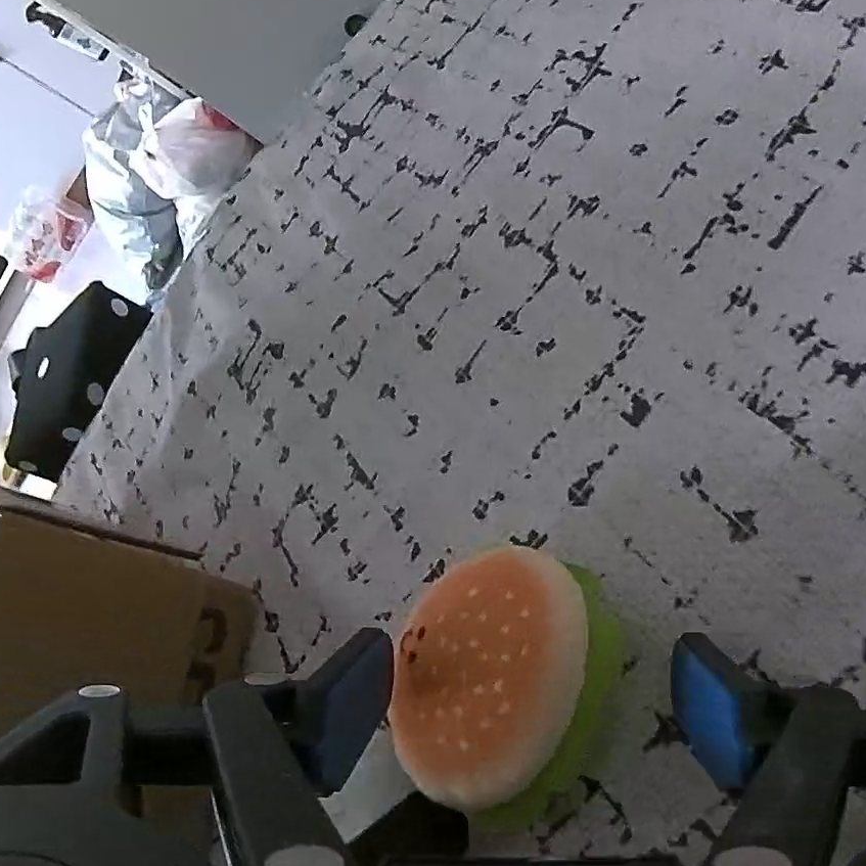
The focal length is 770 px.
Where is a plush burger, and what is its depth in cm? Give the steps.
Location: (499, 679)
Endpoints: (448, 806), (550, 556)
Apparent size = sqrt((550 - 448)^2 + (806 - 556)^2) = 270 px
True size ≈ 5.6 cm
Distance = focal length * true size / apparent size = 770 * 5.6 / 270 = 16.0 cm
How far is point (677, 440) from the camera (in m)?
0.174
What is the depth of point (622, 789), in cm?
15.2
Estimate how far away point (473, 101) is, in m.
0.257
